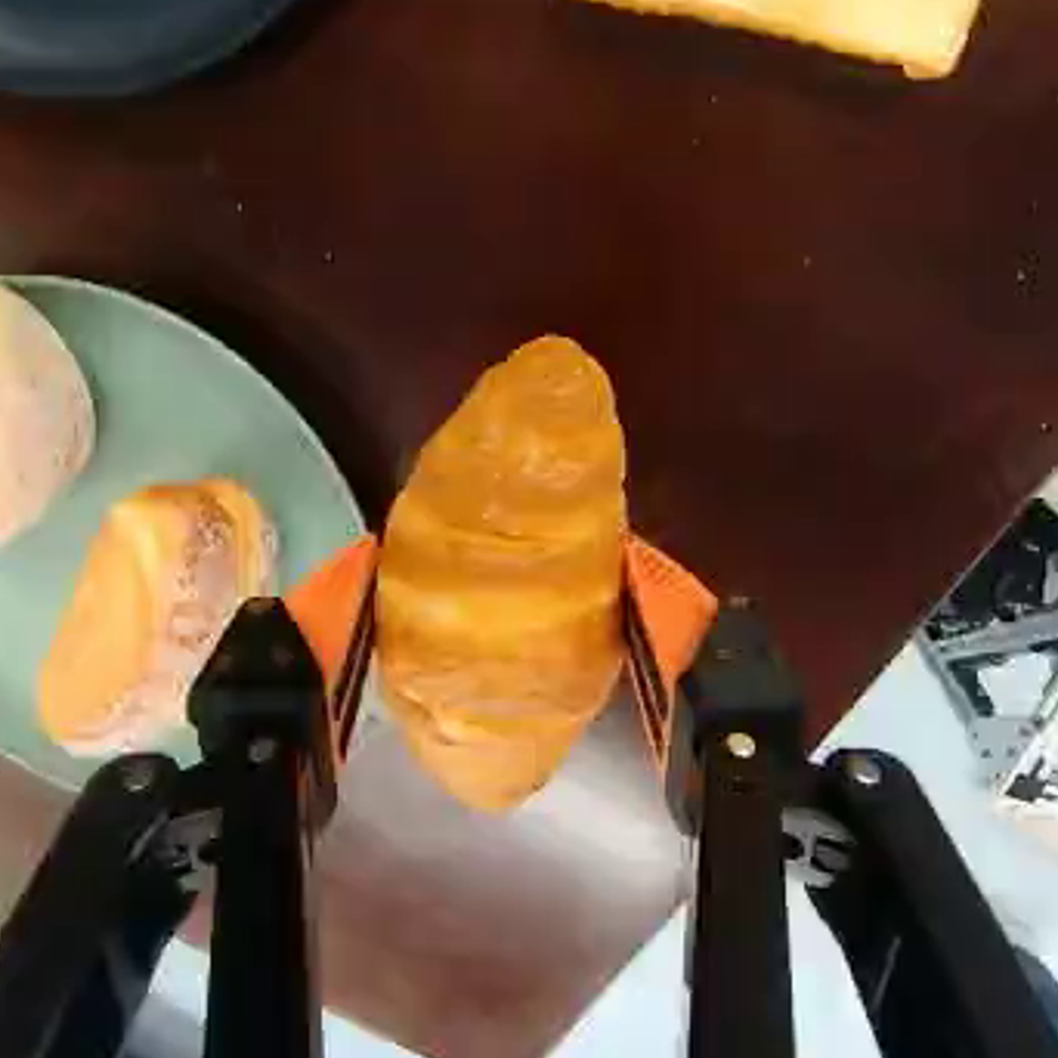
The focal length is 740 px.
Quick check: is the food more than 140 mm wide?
No.

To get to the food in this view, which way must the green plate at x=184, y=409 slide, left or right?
right

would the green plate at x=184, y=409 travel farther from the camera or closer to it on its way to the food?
closer

